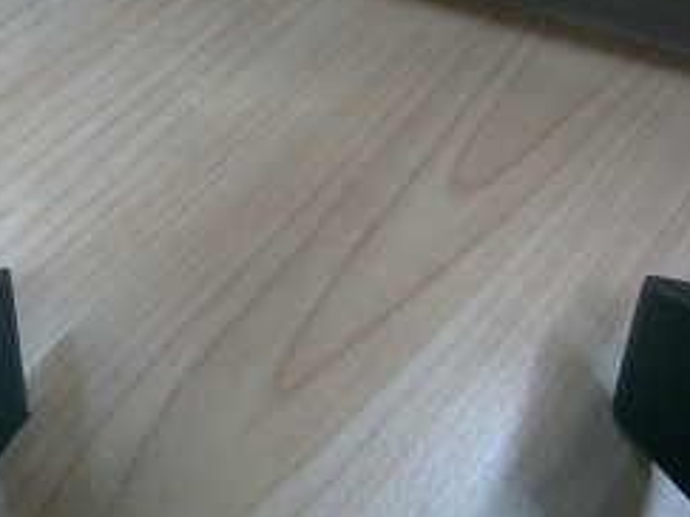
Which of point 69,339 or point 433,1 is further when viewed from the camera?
point 433,1

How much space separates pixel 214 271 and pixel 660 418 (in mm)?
68

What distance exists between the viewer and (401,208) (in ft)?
0.375

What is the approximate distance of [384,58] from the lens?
13.0 cm

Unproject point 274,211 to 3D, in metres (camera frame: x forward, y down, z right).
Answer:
(0.111, -0.008, -0.013)

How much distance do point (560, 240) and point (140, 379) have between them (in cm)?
7.7

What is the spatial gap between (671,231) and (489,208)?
0.107ft

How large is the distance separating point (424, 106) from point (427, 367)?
0.053 meters

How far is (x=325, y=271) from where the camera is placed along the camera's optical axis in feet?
0.351

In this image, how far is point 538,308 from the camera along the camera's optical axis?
0.358 feet

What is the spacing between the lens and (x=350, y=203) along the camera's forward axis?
0.114m

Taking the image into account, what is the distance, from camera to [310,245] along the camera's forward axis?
0.357 feet

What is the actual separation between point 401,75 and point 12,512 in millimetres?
105

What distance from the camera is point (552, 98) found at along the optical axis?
130mm

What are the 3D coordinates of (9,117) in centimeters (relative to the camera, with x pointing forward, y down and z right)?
(11.3, -2.7, -6.5)

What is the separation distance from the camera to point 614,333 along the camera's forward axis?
109 millimetres

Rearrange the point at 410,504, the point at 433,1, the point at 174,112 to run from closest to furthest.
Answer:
the point at 410,504
the point at 174,112
the point at 433,1

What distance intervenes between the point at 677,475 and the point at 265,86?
9.4 cm

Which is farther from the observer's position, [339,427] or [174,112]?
[174,112]

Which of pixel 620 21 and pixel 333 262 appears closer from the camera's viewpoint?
pixel 333 262

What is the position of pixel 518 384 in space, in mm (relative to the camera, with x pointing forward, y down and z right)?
(102, 20, 27)

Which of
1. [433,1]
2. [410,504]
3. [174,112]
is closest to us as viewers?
[410,504]

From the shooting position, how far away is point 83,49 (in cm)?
12.2
